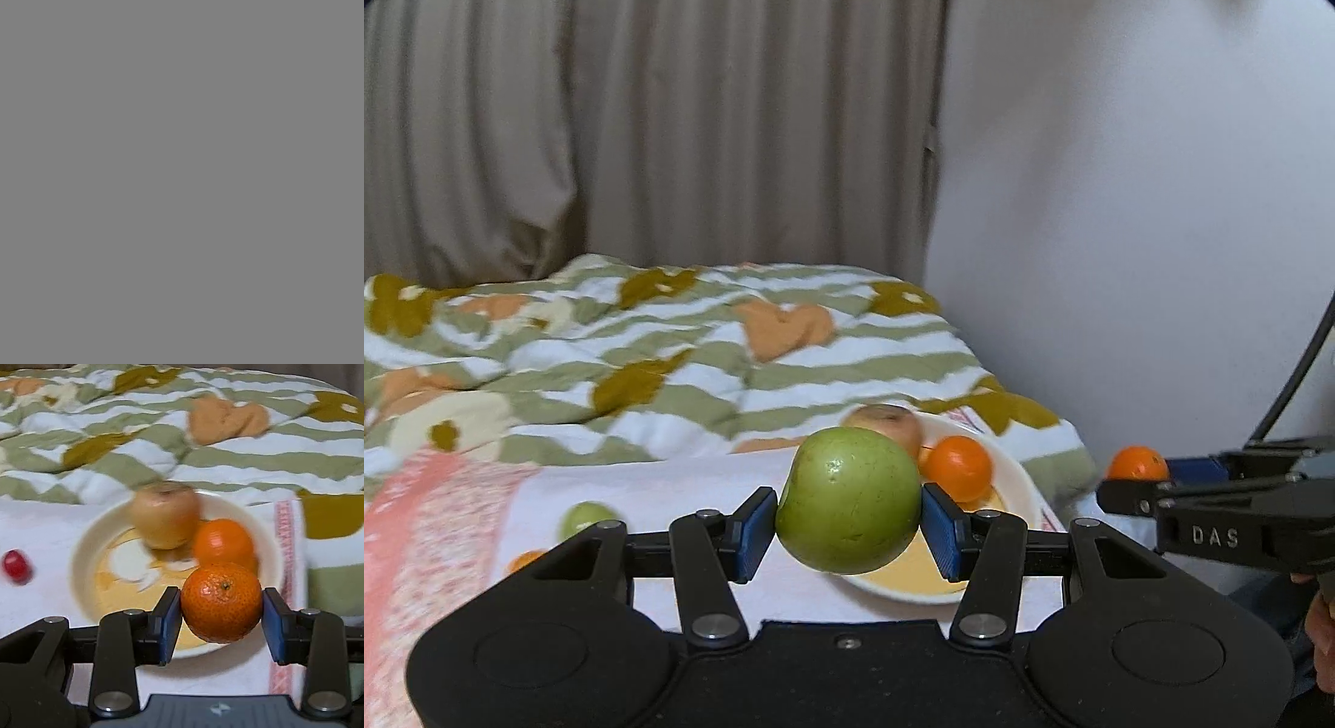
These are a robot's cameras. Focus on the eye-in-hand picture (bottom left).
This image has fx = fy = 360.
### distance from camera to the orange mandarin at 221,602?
5.2 inches.

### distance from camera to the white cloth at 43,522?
16.9 inches.

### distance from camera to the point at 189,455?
33.4 inches.

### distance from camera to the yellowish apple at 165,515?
13.3 inches.

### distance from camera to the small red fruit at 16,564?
14.0 inches.

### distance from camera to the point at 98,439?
33.7 inches.

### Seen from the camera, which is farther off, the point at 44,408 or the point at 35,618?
The point at 44,408.

